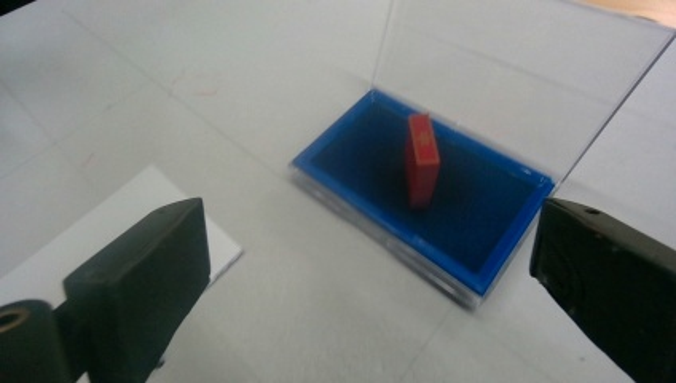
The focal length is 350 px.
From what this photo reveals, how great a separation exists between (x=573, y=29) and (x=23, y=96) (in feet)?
1.395

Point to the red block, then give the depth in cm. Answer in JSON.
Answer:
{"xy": [420, 160], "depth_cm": 16.1}

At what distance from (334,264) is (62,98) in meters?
0.290

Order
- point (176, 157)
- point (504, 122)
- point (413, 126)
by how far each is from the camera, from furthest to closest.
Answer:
point (176, 157)
point (504, 122)
point (413, 126)

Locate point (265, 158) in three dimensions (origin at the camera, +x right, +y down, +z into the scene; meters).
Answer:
(-0.051, -0.023, 0.245)

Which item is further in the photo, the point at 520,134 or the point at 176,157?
the point at 176,157

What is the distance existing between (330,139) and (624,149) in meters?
0.189

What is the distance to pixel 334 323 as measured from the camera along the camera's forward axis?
181 mm

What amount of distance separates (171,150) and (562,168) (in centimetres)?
26.7

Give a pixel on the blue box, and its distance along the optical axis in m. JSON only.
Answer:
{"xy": [383, 232], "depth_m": 0.194}

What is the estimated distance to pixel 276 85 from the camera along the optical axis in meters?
0.286

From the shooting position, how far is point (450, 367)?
16.5 centimetres

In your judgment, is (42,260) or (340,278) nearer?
(340,278)

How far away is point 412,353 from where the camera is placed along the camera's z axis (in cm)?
17.0

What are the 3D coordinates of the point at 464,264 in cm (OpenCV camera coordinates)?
(6.5, 3.7, 17.6)

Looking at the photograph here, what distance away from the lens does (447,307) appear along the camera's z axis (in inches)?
7.09

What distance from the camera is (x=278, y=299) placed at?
191 mm

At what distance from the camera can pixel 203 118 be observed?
0.273m

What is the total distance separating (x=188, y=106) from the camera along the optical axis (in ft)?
0.928
